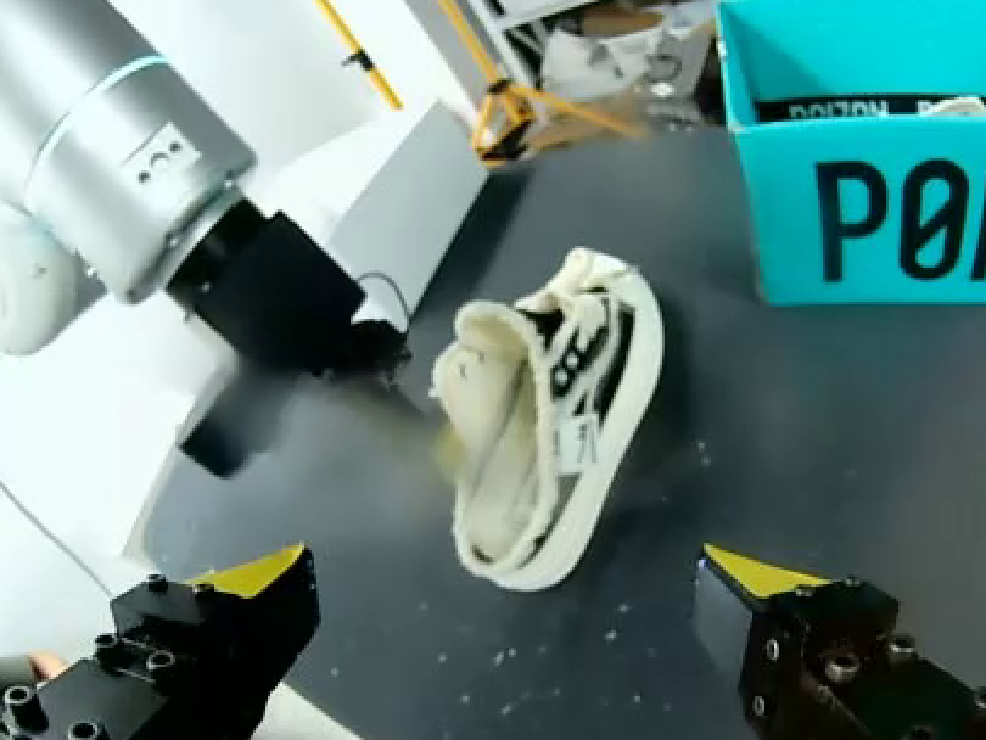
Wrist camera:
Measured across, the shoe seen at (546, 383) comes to 13.9 cm.
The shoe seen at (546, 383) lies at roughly 29.0 cm from the camera.
